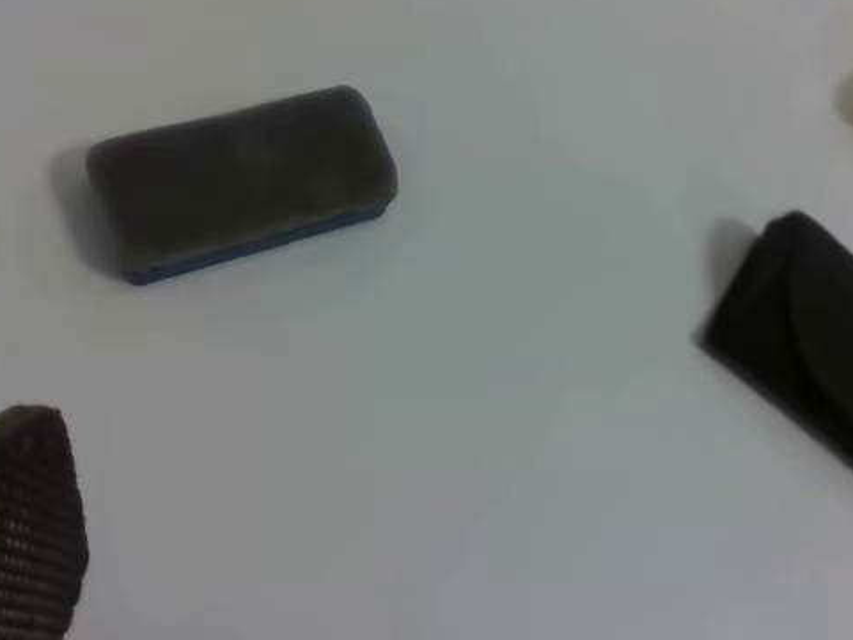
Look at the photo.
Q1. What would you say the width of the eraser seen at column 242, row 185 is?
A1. approx. 2.2 inches

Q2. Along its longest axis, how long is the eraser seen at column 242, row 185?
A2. approx. 4.4 inches

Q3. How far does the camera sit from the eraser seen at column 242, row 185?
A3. approx. 16.3 inches

